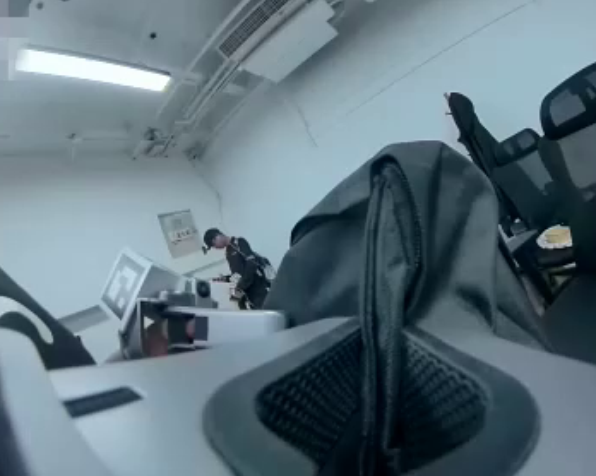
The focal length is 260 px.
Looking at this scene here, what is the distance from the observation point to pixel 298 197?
2.97 meters

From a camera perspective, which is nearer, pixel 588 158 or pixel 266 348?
pixel 266 348

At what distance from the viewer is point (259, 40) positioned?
202.4 centimetres

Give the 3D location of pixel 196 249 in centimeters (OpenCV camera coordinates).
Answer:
(-132.5, 15.8, 353.3)

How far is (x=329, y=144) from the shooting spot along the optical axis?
2.60 m

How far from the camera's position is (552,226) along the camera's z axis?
117.4 centimetres

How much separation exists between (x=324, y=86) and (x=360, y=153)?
859mm

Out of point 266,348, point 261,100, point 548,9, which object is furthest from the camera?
point 261,100

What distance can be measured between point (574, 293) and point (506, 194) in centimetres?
108.7

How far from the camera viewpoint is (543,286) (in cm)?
64.5

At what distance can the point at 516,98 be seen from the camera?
4.603 ft

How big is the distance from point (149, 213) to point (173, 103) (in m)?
1.31

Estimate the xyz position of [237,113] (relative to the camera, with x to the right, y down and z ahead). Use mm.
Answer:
(-880, -1605, 3355)

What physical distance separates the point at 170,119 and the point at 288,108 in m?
1.50

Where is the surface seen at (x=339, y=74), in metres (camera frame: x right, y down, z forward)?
(0.343, -1.675, 2.355)

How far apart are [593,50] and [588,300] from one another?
2.26 metres

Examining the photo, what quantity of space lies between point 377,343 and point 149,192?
12.470 ft

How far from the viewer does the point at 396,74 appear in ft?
6.55

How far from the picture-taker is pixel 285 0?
1.65 metres

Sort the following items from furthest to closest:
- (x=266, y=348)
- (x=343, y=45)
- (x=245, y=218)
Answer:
(x=245, y=218)
(x=343, y=45)
(x=266, y=348)

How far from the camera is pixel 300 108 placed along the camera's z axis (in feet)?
8.98

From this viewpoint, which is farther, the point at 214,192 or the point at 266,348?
the point at 214,192

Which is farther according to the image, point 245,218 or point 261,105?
point 245,218
